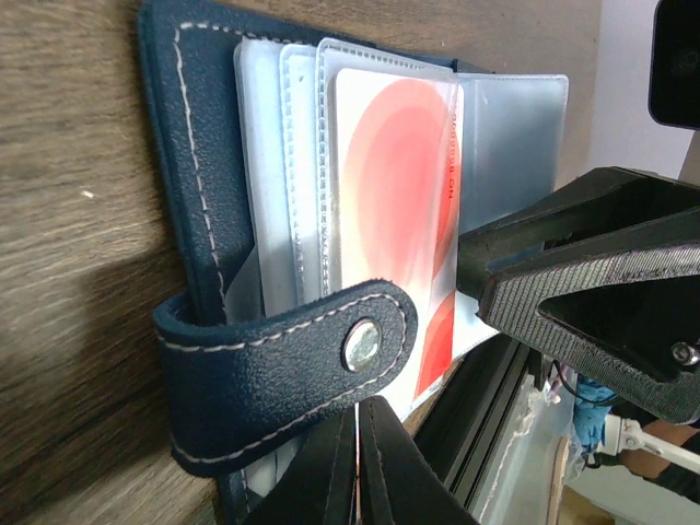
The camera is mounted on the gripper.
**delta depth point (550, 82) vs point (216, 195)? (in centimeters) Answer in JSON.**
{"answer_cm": 8.9}

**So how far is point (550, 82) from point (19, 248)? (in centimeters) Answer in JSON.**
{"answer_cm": 16.4}

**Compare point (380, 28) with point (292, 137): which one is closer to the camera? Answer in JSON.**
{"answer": "point (292, 137)"}

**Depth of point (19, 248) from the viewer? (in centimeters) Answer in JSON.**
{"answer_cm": 4.8}

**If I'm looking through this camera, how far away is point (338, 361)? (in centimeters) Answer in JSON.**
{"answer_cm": 6.9}

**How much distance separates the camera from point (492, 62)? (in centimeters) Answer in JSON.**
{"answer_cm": 18.5}

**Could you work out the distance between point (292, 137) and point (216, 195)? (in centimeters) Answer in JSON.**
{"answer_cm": 1.6}

